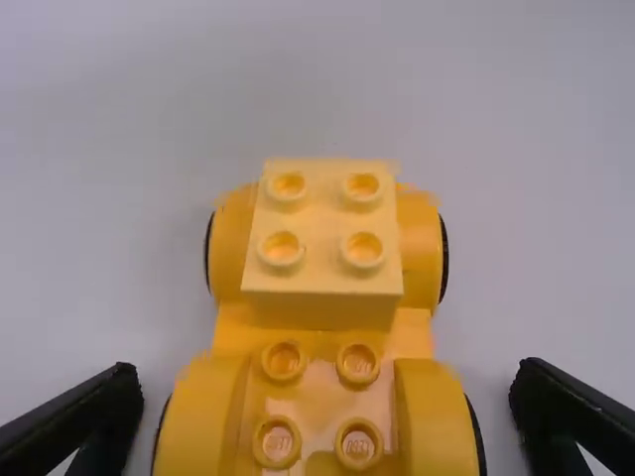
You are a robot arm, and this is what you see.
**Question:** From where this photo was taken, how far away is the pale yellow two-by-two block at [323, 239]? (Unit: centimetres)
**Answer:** 8.3 centimetres.

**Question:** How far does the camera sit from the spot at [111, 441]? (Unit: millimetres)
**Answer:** Depth: 83 millimetres.

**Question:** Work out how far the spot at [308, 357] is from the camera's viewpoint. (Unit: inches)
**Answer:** The depth is 3.4 inches.

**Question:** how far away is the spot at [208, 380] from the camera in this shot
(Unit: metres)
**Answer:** About 0.077 metres.

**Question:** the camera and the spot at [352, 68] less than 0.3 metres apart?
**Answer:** Yep.

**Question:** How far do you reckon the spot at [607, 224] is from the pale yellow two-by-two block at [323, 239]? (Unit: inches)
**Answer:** Around 4.3 inches.

